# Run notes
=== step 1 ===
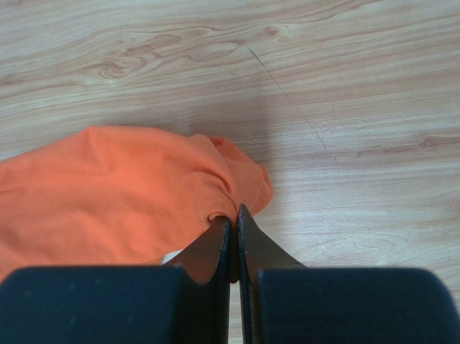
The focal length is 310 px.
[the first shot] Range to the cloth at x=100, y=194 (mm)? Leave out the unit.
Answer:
268
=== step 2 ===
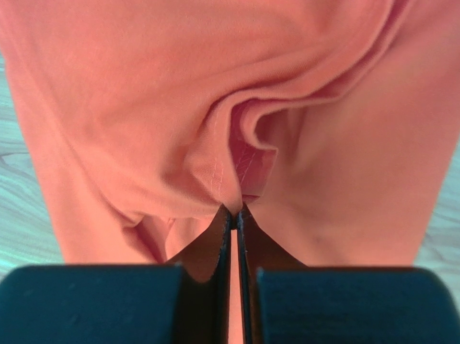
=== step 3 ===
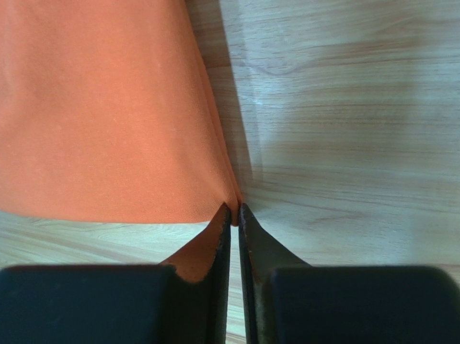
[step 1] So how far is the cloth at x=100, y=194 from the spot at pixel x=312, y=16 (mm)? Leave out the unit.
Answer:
235
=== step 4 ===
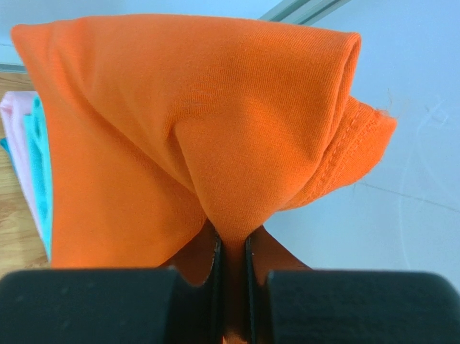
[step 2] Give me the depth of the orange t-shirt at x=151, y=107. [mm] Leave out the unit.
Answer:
146
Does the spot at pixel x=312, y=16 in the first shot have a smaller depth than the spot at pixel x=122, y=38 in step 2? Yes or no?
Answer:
No.
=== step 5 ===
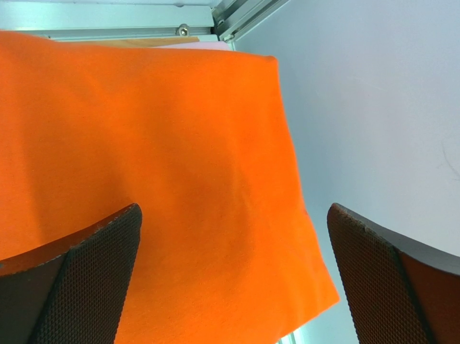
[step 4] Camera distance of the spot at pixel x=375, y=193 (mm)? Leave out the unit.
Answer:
319
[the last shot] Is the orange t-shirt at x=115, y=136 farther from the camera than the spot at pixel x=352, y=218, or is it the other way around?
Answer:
orange t-shirt at x=115, y=136
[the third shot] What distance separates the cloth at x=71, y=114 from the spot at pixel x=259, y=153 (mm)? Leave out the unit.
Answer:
95
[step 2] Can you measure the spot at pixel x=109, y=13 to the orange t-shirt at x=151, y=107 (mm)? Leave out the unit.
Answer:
47
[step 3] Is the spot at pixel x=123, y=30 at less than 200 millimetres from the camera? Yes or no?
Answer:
Yes.
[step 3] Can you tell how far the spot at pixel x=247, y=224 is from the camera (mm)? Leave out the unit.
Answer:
111
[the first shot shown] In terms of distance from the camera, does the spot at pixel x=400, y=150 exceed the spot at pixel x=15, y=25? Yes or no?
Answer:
No.
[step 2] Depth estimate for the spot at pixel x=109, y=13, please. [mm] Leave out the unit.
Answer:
143
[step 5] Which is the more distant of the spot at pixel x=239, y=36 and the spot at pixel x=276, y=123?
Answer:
spot at pixel x=239, y=36
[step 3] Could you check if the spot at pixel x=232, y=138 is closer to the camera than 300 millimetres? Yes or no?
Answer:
Yes.
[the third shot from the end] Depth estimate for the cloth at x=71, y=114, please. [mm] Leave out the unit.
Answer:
153
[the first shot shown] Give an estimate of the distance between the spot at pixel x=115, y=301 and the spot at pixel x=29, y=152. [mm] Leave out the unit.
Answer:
303
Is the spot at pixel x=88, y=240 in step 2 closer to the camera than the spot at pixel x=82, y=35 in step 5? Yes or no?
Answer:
Yes.
